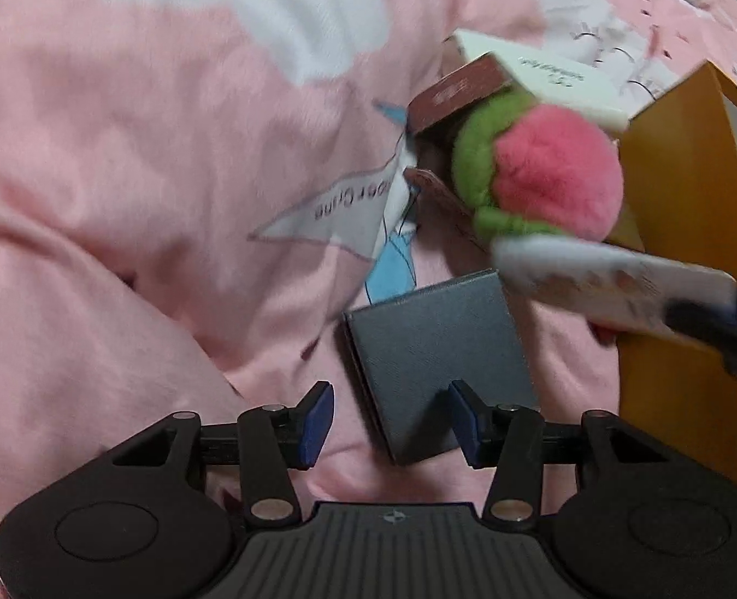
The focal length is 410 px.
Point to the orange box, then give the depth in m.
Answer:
(687, 213), 0.193 m

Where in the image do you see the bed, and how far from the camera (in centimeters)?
(146, 175), 9.6 centimeters

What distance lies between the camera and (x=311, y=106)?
0.127 m

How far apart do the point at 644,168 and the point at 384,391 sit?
9.81 inches

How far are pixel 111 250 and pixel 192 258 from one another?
0.026 metres

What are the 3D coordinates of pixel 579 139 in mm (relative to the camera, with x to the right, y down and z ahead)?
(96, -73, 158)

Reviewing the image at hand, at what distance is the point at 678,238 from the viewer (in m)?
0.199

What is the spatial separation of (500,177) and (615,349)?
0.148 metres

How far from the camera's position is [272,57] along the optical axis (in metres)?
0.117

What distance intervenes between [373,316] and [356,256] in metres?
0.028

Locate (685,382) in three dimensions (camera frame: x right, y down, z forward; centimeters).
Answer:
(17.5, 4.8, 17.3)

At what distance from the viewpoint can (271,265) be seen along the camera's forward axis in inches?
5.57

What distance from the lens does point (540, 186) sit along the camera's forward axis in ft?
0.532

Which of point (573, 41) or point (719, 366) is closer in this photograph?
point (719, 366)

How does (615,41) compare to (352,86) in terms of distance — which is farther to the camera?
(615,41)

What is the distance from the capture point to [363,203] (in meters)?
0.167

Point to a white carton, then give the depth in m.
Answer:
(550, 77), 0.230 m

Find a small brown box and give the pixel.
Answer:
(457, 93)

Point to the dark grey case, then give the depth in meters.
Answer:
(435, 350), 0.174 meters

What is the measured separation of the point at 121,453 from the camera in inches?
2.92

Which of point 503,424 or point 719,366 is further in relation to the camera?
point 719,366

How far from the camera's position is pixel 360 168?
158 millimetres

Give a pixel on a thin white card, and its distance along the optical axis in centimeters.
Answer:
(610,285), 13.7 centimeters
